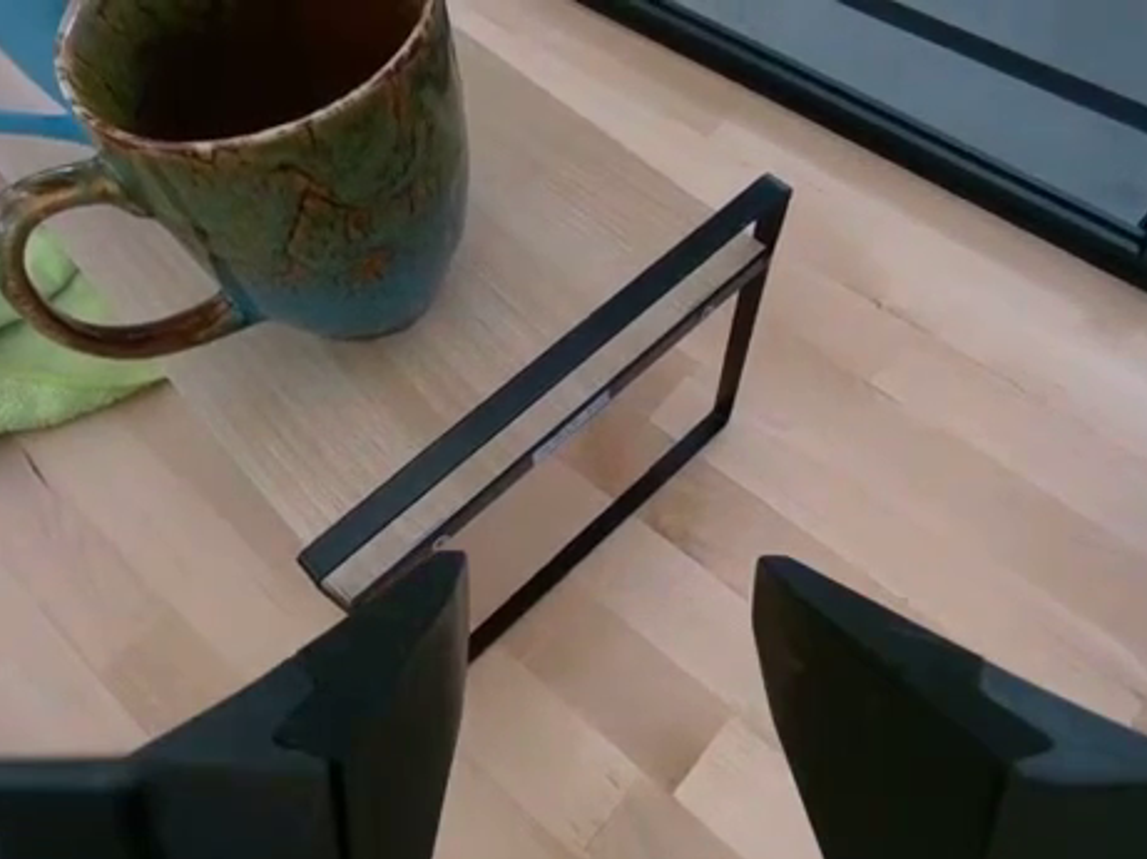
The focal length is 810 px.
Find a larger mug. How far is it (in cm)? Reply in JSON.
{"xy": [264, 73], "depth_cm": 25.4}
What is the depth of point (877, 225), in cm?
48.9
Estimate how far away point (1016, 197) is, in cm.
47.6
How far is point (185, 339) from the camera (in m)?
0.26
